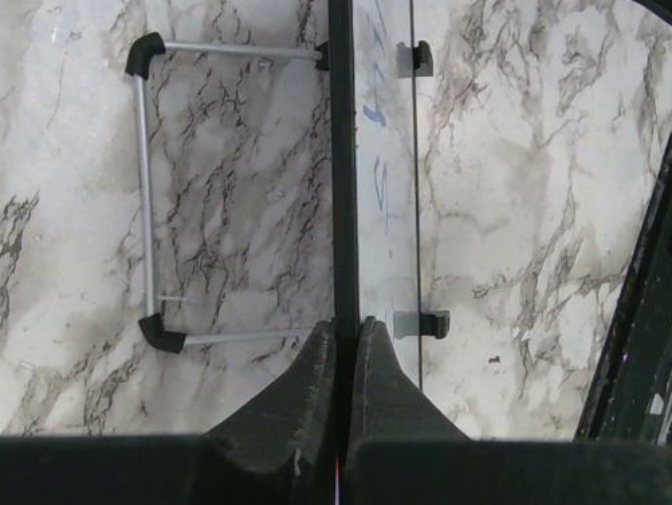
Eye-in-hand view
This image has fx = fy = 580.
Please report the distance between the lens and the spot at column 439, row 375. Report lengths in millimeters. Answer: 366
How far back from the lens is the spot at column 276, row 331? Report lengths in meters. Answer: 0.321
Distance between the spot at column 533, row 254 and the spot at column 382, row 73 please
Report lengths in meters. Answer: 0.256
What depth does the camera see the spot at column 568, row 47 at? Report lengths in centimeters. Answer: 42.4
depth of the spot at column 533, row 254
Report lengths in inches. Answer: 15.8
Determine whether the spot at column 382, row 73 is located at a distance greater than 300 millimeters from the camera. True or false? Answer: false
